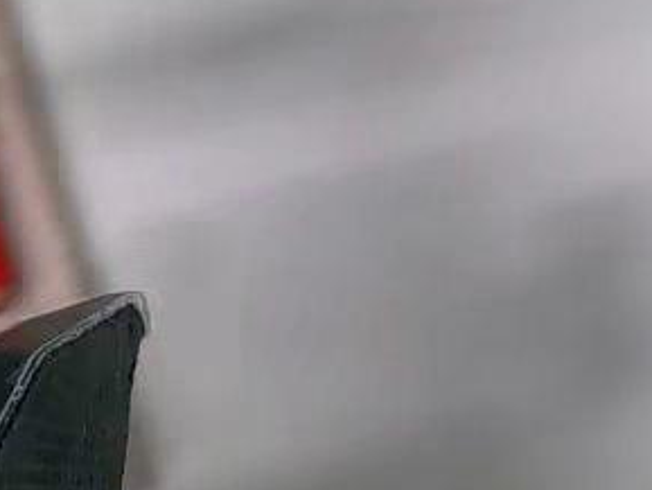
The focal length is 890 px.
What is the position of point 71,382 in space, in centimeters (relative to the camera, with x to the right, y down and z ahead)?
(-2.3, 1.2, 8.0)

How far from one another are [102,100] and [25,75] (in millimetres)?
14

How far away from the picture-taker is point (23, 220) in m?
0.155

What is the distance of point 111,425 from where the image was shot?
9.2 cm

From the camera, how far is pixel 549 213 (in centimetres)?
17.7

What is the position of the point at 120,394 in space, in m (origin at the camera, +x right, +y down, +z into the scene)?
(-0.022, 0.016, 0.096)

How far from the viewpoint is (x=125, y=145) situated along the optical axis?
16.8 centimetres

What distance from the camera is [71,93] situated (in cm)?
16.8

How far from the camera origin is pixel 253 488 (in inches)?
6.05

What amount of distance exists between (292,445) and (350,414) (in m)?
0.012

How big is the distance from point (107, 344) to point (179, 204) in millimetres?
78

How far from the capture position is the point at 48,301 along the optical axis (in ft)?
0.496

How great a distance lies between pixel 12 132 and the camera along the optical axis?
0.158 meters

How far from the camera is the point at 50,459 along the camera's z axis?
7.5cm

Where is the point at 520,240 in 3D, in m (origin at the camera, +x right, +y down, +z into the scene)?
(0.038, -0.001, 0.175)
